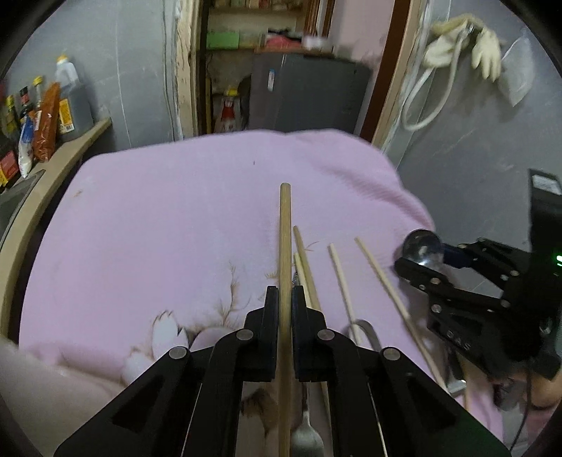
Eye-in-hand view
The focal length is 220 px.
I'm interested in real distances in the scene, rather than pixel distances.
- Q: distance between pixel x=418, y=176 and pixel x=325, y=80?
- The distance separating pixel x=418, y=176 and pixel x=325, y=80 is roughly 61 cm.
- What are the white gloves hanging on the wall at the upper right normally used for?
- They are normally worn to protect the hands.
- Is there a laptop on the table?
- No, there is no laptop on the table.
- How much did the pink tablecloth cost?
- Can't tell from the photo.
